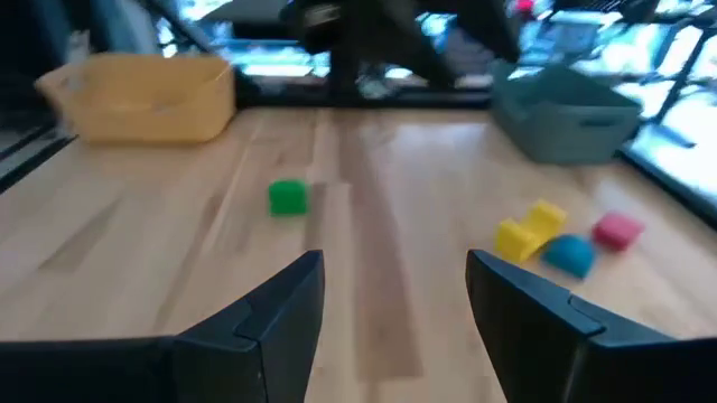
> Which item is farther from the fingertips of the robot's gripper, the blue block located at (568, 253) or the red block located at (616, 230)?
the red block
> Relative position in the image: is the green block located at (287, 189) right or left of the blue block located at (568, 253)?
left
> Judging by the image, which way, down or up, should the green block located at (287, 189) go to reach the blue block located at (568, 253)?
down
